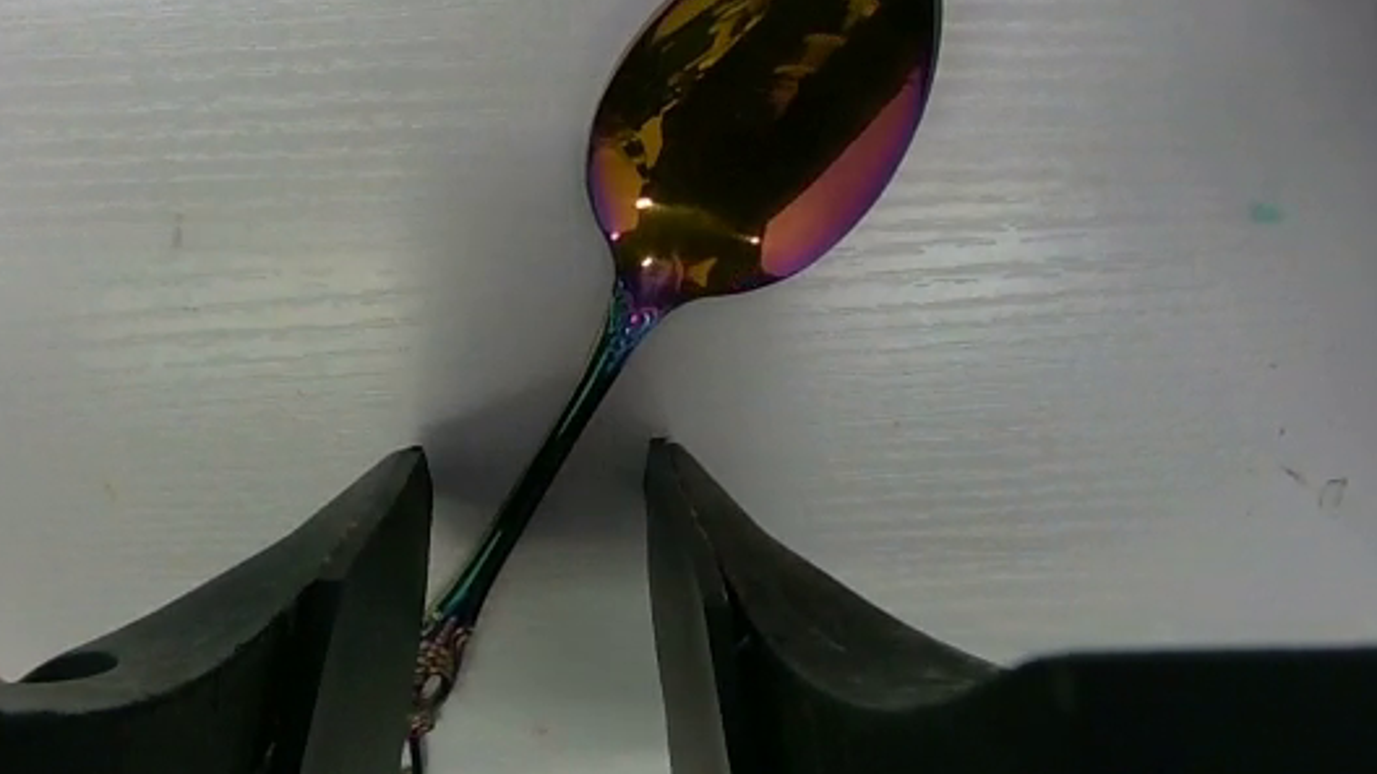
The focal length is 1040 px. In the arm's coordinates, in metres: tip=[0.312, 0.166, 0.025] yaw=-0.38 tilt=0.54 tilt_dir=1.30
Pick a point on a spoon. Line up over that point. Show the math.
Spoon: pixel (757, 118)
Where the gripper would land: (538, 465)
Offset right in the image: about 0.029 m
Offset up in the image: about 0.051 m
Image right, in the arm's axes = (cos(yaw), sin(yaw)) = (cos(-0.38), sin(-0.38)) = (0.929, -0.371)
Image up, in the arm's axes = (-sin(yaw), cos(yaw)) = (0.371, 0.929)
Move = offset right * image right + offset up * image up = 0.029 * (0.929, -0.371) + 0.051 * (0.371, 0.929) = (0.046, 0.037) m
Target = tip + move = (0.312, 0.166) + (0.046, 0.037) = (0.358, 0.203) m
Length of the move = sqrt(0.046^2 + 0.037^2) = 0.059 m
Lined up already (within 0.02 m)? 0.059 >= 0.02, so no
